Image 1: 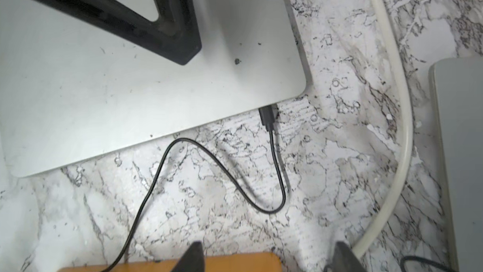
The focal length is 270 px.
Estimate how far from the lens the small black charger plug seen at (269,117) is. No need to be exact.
The depth is 190 mm.
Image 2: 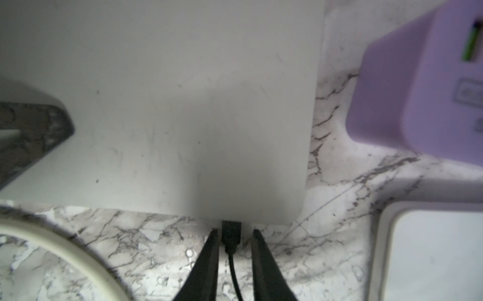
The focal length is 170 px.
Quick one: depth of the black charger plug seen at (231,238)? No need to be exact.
91 mm.
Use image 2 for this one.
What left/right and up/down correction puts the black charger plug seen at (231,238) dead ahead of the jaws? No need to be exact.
Needs 3 mm to the left and 6 mm up to point at the black charger plug seen at (231,238).
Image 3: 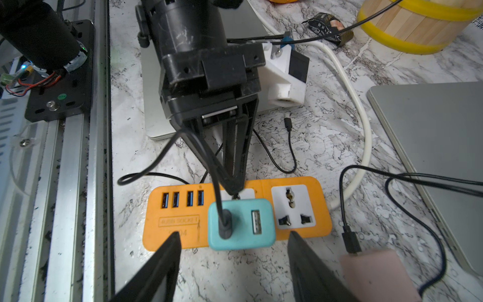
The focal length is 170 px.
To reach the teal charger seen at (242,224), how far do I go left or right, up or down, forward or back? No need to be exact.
You'd move 3 mm to the right, 5 mm up and 8 mm forward.
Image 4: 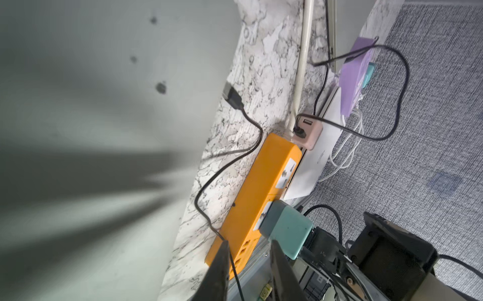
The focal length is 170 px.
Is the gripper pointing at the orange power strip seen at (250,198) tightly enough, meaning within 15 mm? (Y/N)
N
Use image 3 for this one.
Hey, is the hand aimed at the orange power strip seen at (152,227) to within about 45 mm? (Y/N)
N
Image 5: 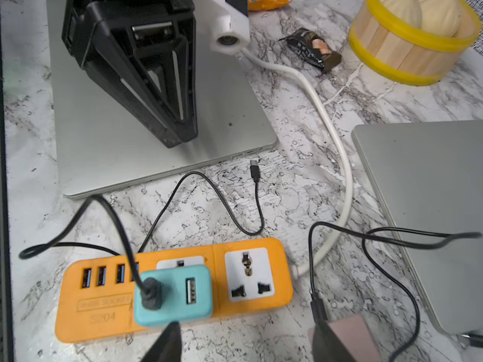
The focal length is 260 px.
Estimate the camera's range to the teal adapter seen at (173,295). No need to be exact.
Maybe 135 mm.
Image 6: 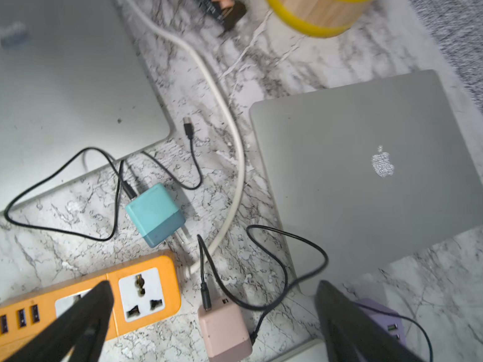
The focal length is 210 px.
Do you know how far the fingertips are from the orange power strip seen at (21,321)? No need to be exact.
Roughly 176 mm.
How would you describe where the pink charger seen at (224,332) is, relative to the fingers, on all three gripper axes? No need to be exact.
About 6 mm to the right, 117 mm down and 51 mm forward.
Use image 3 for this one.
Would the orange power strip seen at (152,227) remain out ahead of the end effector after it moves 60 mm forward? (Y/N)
N
